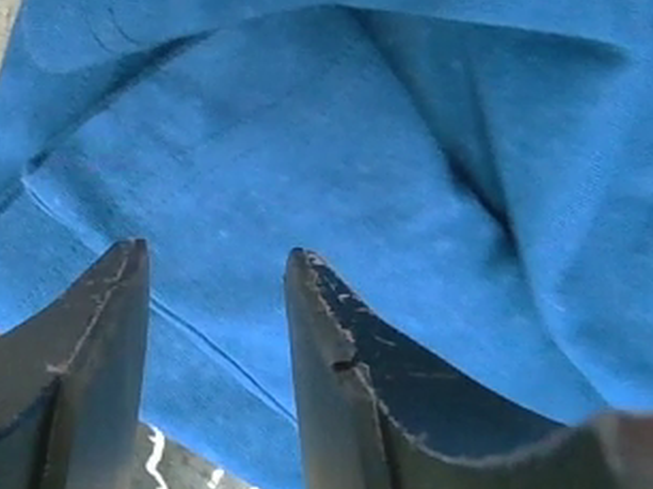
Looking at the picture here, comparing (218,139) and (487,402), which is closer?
(487,402)

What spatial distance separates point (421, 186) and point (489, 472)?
13.4cm

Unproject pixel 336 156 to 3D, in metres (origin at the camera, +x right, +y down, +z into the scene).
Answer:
(0.002, -0.019, 0.176)

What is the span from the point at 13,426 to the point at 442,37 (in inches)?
4.95

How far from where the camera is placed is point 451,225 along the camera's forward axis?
0.18 meters

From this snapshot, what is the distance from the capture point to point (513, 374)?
0.20 metres

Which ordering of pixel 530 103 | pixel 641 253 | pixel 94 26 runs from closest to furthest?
pixel 94 26, pixel 530 103, pixel 641 253

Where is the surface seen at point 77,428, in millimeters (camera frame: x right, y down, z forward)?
(-27, 20, 89)

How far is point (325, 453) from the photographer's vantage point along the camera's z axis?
0.11 metres

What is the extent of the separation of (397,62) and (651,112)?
0.186ft

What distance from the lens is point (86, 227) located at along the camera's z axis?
181mm

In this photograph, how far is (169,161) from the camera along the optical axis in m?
0.18

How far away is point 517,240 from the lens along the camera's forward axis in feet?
0.60

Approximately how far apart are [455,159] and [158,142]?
0.06 metres

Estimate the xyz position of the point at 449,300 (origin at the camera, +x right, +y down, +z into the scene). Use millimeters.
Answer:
(27, 12, 191)

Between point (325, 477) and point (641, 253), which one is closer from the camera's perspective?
point (325, 477)

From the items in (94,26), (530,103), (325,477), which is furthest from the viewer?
(530,103)

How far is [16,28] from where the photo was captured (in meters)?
0.18

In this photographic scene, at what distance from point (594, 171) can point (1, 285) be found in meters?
0.14

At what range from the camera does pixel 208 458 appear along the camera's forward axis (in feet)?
0.73

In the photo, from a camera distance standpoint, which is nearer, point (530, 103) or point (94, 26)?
point (94, 26)

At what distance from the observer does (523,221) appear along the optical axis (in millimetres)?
179
